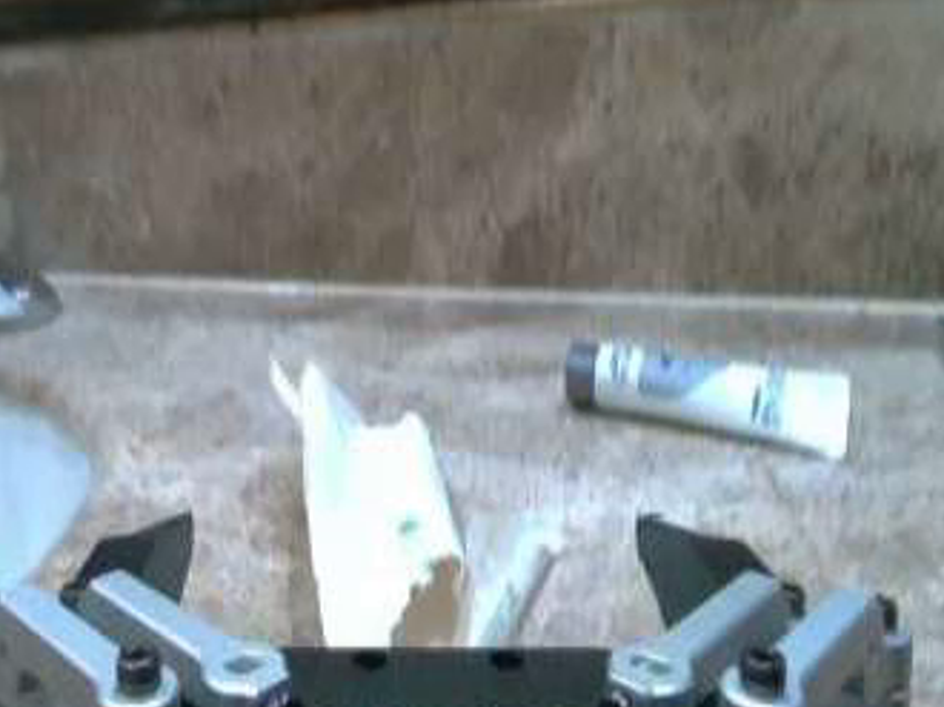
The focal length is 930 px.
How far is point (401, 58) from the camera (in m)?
0.551
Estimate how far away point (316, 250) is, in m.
0.595
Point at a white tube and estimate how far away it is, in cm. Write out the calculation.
Position in the image: (776, 407)
Edges: (567, 380), (848, 418)
Size in the image = √((848 - 567)² + (418 - 380)²) = 284 px
Actual size ≈ 11.3 cm
Depth = focal length × actual size / size in the image = 930 × 11.3 / 284 = 37.0 cm
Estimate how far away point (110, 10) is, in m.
0.614
